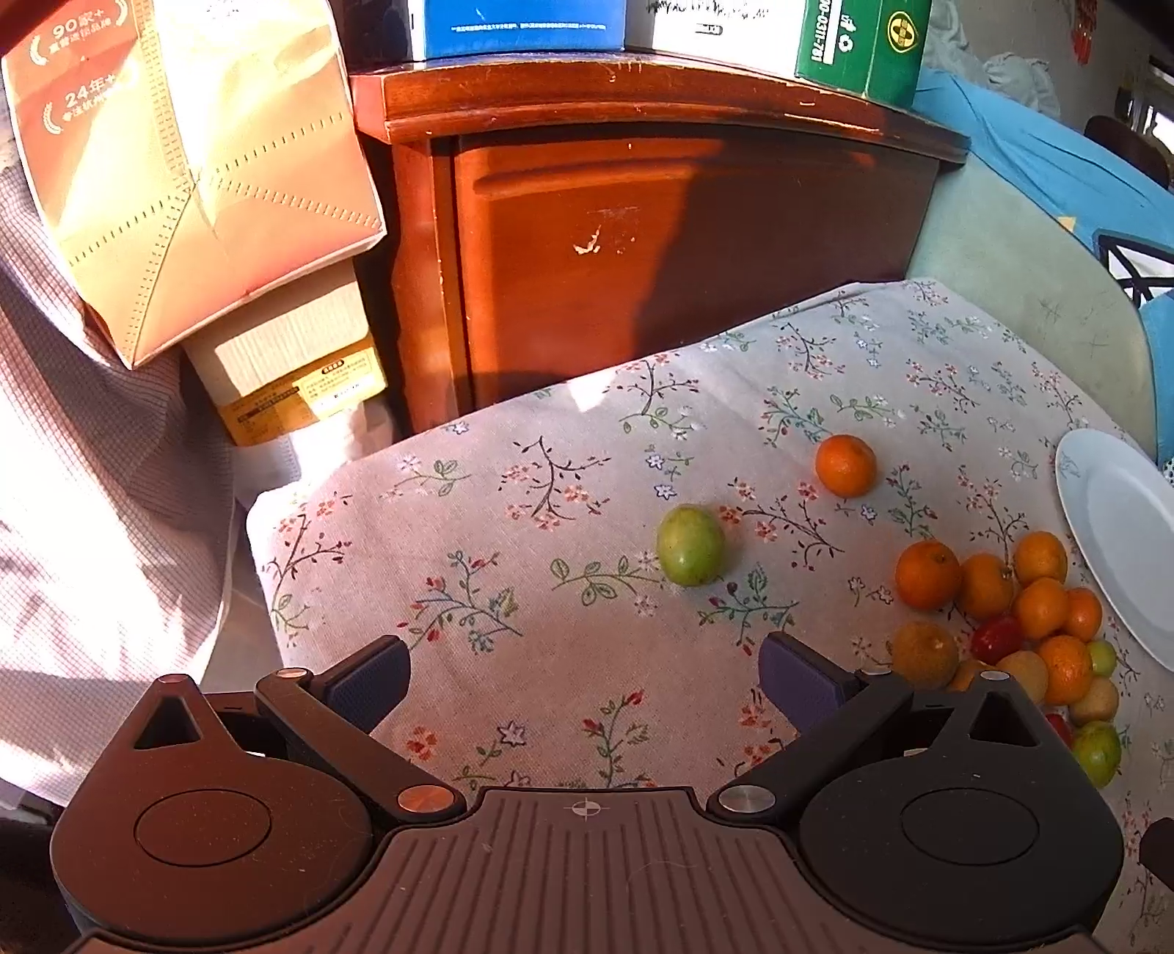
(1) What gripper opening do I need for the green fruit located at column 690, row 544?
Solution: About 0.026 m
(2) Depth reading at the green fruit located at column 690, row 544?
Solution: About 0.202 m
